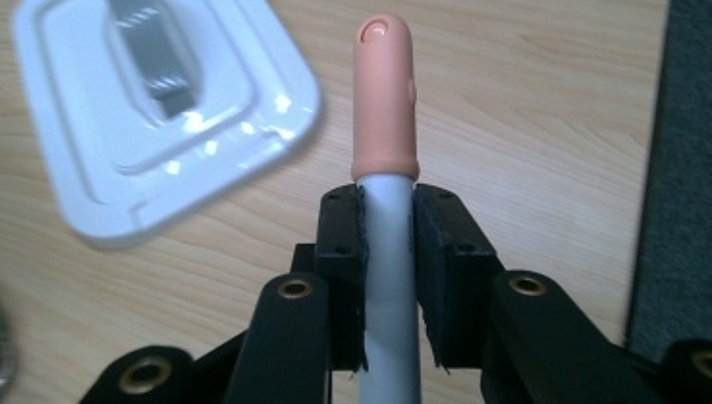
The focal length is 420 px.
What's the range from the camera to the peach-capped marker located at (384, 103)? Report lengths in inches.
I'd say 4.2 in.
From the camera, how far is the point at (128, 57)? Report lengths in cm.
28.1 cm.
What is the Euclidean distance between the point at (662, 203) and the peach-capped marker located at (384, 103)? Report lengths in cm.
Just about 99.7 cm.
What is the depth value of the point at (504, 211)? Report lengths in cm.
Around 22.3 cm.
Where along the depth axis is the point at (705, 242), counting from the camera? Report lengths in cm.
83.9 cm from the camera.
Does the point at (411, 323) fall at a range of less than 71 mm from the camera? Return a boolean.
false
